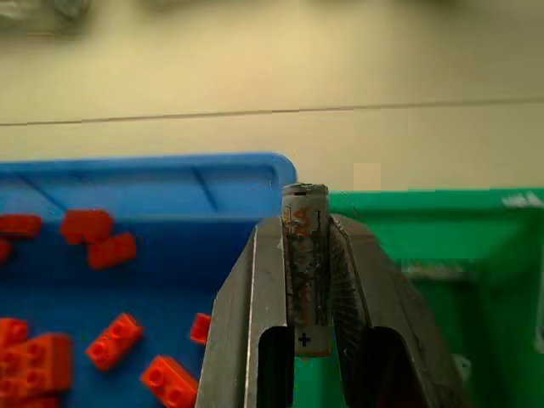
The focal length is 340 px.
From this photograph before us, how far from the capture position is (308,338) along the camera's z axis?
8.9 cm

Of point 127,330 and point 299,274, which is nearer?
point 299,274

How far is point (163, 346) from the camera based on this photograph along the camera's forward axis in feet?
0.677

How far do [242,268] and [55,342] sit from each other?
0.192 meters

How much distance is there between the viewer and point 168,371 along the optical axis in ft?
0.601

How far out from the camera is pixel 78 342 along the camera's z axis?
0.710ft

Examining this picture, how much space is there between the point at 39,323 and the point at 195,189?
14.4 cm

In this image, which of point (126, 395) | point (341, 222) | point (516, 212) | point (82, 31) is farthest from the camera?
point (82, 31)

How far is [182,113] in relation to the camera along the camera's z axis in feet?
1.004

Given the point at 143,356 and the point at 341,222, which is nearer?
the point at 341,222

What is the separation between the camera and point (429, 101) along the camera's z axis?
0.900 feet

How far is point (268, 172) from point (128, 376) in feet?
0.488

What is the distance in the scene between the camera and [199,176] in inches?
8.06

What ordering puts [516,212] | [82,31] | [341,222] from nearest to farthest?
[341,222] → [516,212] → [82,31]

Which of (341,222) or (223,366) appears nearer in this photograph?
(223,366)

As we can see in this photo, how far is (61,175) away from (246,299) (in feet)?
0.651

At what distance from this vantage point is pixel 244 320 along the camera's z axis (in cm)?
6.1

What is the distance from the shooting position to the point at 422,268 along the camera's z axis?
0.197 m

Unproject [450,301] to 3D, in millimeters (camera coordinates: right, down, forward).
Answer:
(107, 57, 194)

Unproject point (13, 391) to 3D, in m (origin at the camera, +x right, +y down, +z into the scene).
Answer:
(-0.145, 0.107, 0.191)

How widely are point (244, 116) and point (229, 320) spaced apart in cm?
25.1

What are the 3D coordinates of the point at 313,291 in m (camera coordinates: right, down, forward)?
(0.012, 0.023, 0.088)

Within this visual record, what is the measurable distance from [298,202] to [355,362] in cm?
4.1
